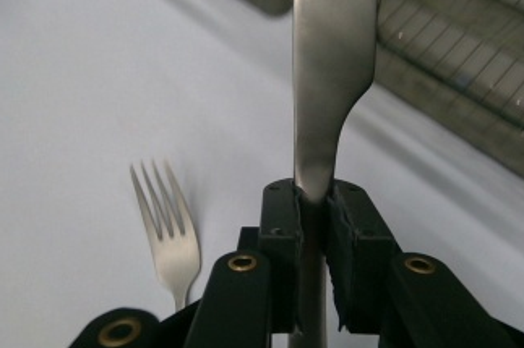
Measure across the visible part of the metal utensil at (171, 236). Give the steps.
Actual size ≈ 7.2 cm
Endpoints: (153, 164), (187, 295)
Size in the image = √((187 - 153)² + (295 - 164)²) = 135 px
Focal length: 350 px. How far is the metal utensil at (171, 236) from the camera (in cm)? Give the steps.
Distance from the camera = focal length × actual size / size in the image = 350 × 7.2 / 135 = 18.7 cm
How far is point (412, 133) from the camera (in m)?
0.181
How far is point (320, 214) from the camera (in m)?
0.087
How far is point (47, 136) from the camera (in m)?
0.209
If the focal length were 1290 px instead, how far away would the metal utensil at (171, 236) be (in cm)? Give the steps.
Distance from the camera = focal length × actual size / size in the image = 1290 × 7.2 / 135 = 68.8 cm
